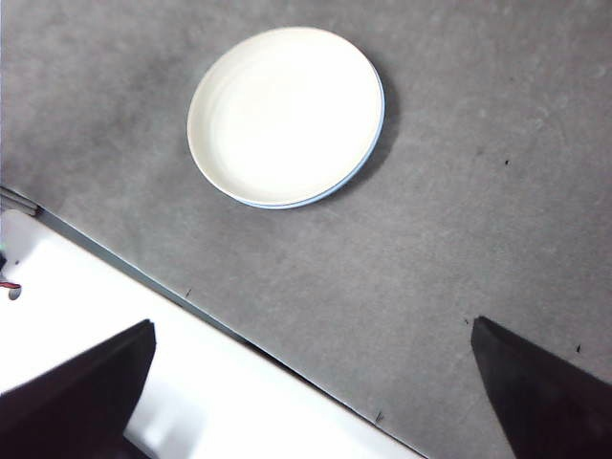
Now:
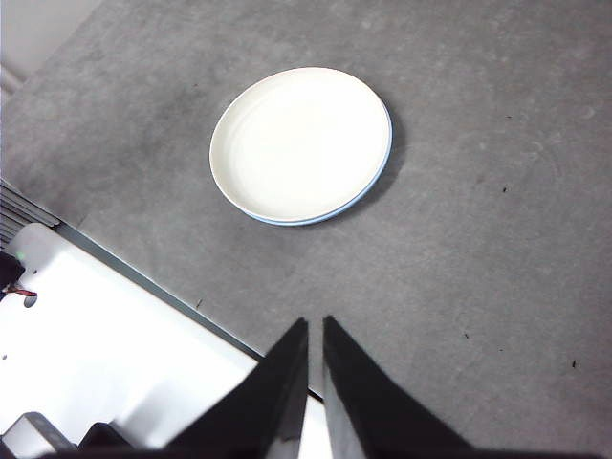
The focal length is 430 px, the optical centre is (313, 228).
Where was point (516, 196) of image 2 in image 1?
[520, 169]
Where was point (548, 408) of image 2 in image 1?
hidden
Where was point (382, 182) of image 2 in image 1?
[375, 156]
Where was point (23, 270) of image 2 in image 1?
[4, 261]
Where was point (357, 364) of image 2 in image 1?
on the gripper
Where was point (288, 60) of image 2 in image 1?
[268, 18]
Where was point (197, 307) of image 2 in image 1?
[187, 296]
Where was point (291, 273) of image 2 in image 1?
[282, 259]
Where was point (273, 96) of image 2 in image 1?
[253, 61]
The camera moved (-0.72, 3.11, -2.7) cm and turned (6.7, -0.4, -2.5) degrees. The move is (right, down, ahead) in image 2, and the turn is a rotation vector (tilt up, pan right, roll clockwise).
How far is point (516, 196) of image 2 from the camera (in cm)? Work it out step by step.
In image 1: (520, 169)
Lens distortion: small
Corrected for the turn = (520, 169) rotated by (-6.7, 0.4, 2.5) degrees = (523, 229)
Disparity in y = 229 − 196 = 33 px
Pixels from centre = 229 − 228 = 1 px
Depth = (focal length × move down − pixels from centre × move ahead) ÷ disparity = (430 × 3.11 − 1 × (-2.7)) ÷ 33 = (1337.3 − (-2.7)) ÷ 33 = 1340 ÷ 33 = 40.6 cm
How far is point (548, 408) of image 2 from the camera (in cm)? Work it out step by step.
In image 1: hidden, so can't triangulate
Depth by eye ≈ 33.3 cm
